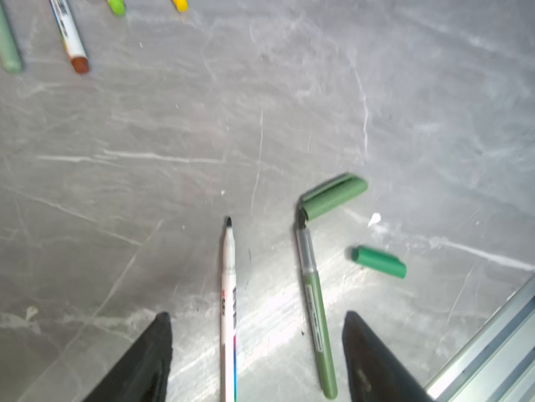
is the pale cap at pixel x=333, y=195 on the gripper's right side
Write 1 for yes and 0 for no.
1
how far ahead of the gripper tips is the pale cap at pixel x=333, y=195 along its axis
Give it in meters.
Close to 0.114 meters.
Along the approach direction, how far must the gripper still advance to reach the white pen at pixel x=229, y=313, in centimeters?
I'd say 5.7 centimeters.
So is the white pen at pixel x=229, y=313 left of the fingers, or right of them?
For the white pen at pixel x=229, y=313, it's left.
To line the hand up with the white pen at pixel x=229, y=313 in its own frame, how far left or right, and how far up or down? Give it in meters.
The gripper should go 0.020 meters left and 0.068 meters down.
